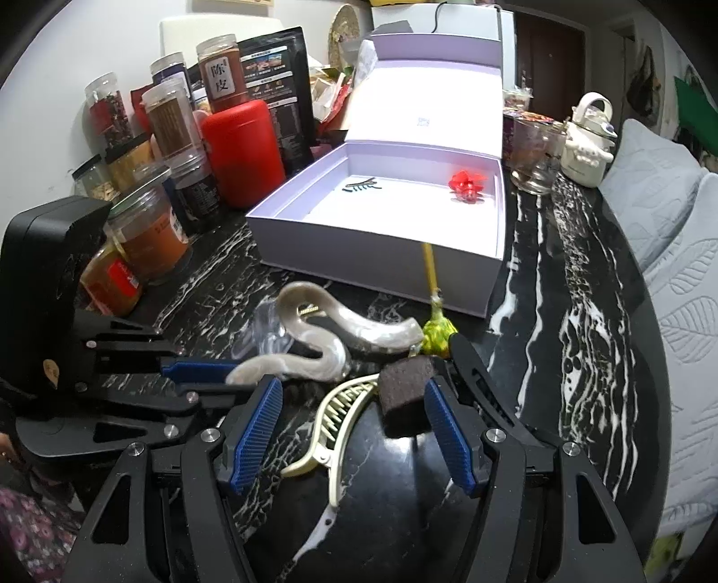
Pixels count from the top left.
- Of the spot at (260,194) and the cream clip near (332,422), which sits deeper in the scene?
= spot at (260,194)
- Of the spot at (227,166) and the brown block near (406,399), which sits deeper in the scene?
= spot at (227,166)
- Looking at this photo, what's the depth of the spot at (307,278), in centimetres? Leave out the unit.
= 25.3
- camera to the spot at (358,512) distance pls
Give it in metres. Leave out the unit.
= 0.124
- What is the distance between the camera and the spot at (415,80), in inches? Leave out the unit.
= 12.8
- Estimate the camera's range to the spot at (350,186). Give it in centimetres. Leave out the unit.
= 35.7
